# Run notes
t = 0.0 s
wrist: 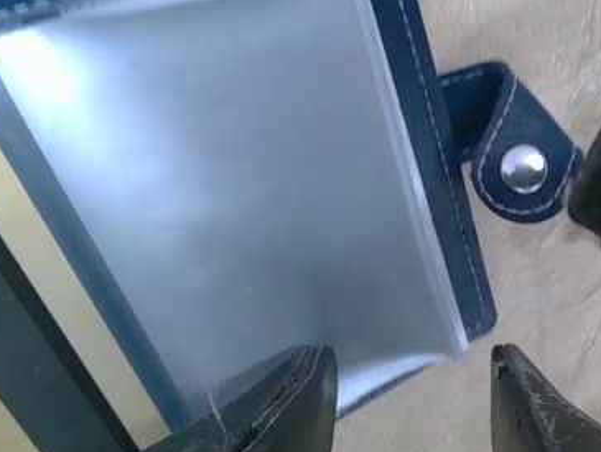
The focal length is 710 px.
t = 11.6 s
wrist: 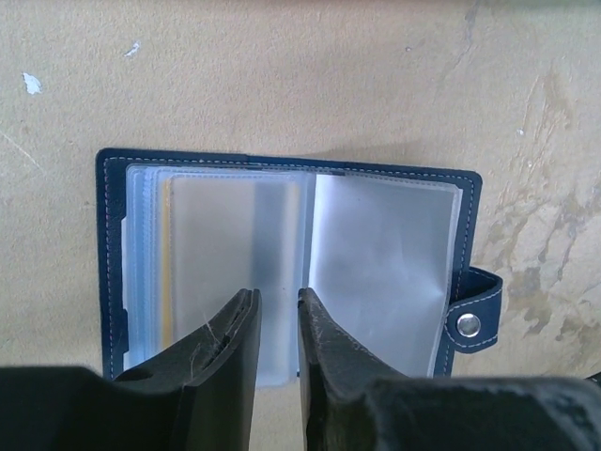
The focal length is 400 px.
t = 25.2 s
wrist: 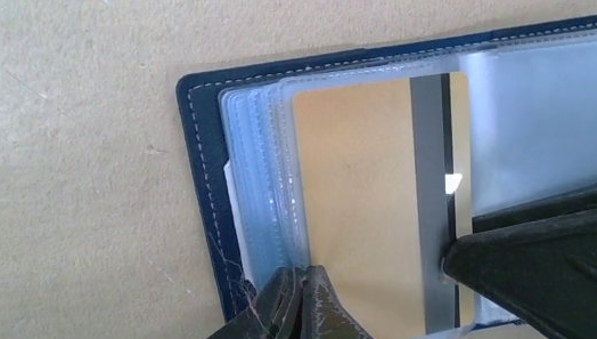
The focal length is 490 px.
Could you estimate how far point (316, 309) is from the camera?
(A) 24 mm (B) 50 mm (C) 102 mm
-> C
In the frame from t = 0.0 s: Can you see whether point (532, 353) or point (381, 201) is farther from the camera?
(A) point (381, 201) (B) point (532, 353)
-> B
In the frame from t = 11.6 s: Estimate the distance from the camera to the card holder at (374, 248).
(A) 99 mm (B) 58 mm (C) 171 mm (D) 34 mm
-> C
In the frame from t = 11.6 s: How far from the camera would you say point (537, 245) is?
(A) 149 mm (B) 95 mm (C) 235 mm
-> C
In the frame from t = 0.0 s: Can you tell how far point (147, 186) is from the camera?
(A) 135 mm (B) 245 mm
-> A
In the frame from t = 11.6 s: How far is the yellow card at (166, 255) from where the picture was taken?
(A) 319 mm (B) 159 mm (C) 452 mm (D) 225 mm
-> B
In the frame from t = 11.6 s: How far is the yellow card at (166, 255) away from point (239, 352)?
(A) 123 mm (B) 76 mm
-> B
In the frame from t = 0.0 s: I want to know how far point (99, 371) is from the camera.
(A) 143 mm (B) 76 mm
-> A
